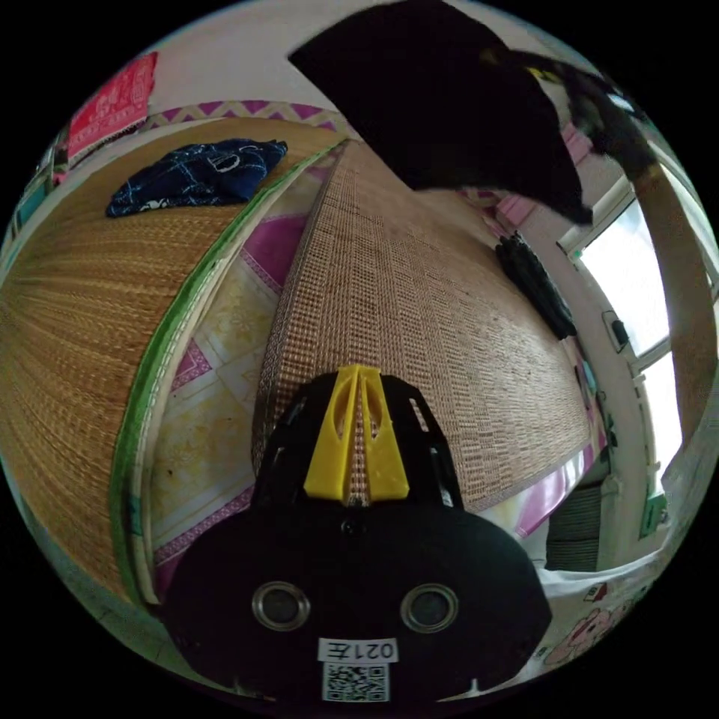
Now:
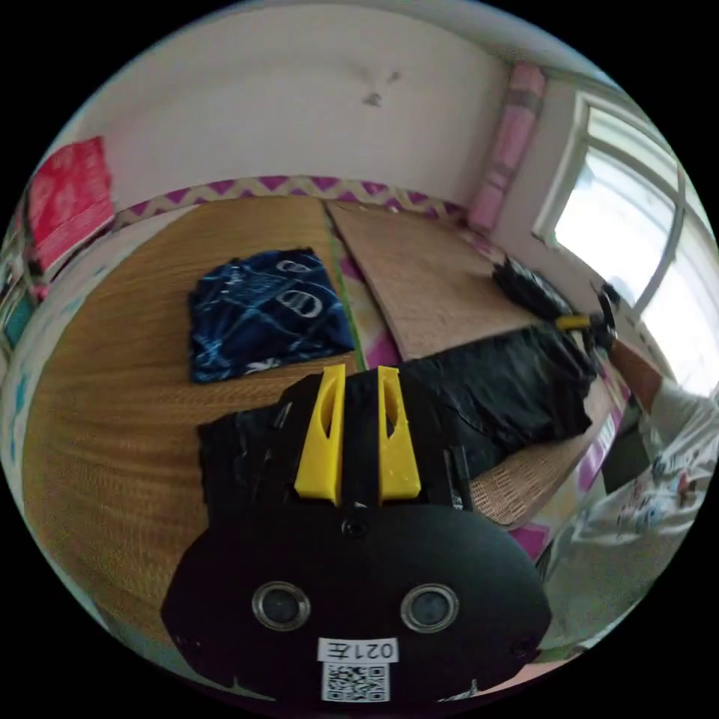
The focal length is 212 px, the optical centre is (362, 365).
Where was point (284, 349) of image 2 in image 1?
[179, 191]
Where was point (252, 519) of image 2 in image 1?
on the gripper
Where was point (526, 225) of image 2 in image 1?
[553, 234]
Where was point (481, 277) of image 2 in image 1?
[481, 243]
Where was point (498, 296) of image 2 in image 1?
[490, 260]
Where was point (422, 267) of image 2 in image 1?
[409, 200]
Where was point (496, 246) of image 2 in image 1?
hidden
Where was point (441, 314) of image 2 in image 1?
[398, 227]
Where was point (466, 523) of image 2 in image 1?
on the gripper
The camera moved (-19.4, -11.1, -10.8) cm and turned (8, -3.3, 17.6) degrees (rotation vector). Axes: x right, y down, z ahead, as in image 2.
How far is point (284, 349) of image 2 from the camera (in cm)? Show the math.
In image 1: (179, 191)
Lens distortion: too large to triangulate
Depth by eye ≈ 31.9 cm
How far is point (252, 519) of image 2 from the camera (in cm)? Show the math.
In image 1: it moves with the camera, so can't triangulate
Depth by eye ≈ 4.6 cm
